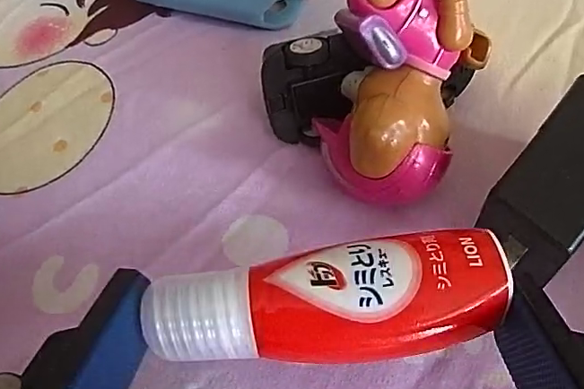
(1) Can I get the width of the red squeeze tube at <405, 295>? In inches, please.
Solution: 0.9 in
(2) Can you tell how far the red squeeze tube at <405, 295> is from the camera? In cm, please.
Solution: 10.1 cm, roughly.
